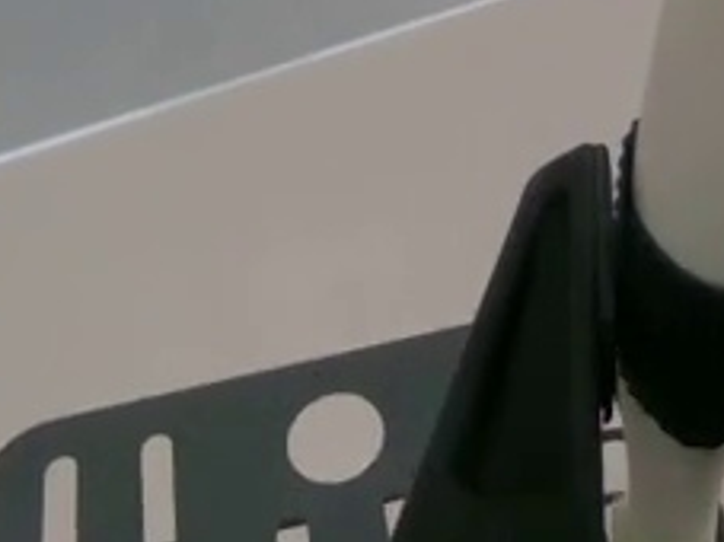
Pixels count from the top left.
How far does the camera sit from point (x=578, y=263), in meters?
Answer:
I'd estimate 0.096 meters.
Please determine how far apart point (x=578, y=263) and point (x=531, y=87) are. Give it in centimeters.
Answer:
Around 37.1 centimeters, point to point.
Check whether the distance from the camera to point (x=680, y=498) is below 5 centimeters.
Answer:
No.
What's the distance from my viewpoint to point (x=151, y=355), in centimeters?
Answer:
41.0 centimeters from the camera.
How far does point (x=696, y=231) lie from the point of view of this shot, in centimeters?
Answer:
Maybe 8.7 centimeters.
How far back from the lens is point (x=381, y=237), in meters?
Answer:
Its depth is about 0.419 meters.
